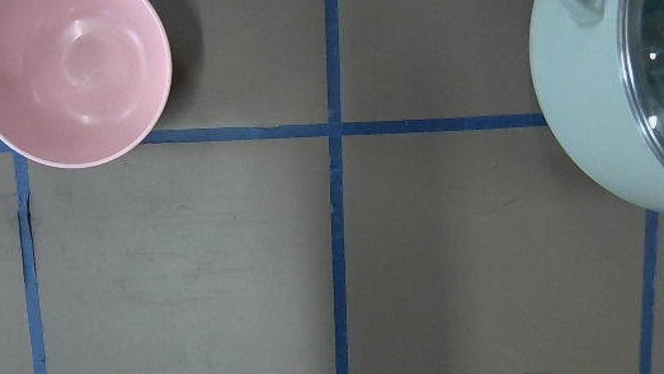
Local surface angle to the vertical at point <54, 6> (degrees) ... 32 deg
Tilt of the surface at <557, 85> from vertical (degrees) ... 3 deg
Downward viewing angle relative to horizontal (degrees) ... 81 deg
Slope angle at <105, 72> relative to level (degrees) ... 1 deg
